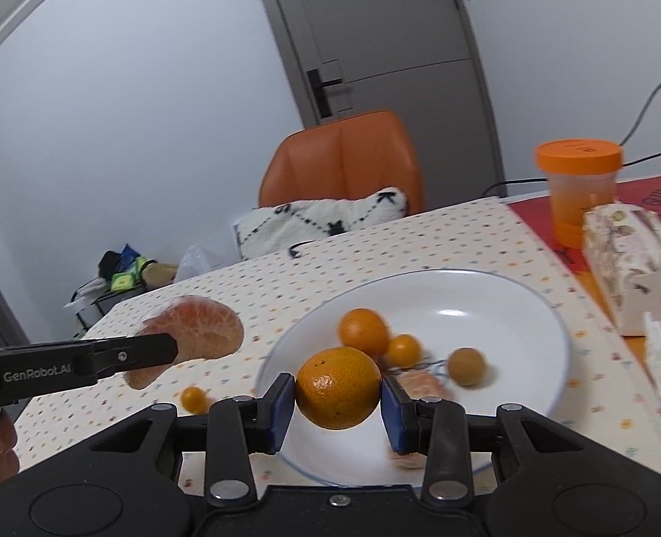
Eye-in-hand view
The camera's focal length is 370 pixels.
The range from the camera to the orange at (338, 388) is 127mm.
Along the camera's viewing axis, the spot at pixel (169, 328) is 208mm out.
The camera's distance to the spot at pixel (398, 355) comes out to 253mm.
The distance separating the spot at pixel (102, 327) and the orange at (338, 388) is roughly 594mm.
The camera depth at the spot at pixel (254, 434) is 90mm.
The distance from the camera to the spot at pixel (102, 327) exceeds that to the spot at pixel (478, 266) by 189mm.
Looking at the spot at pixel (468, 6) and the spot at pixel (215, 133), the one further back is the spot at pixel (215, 133).
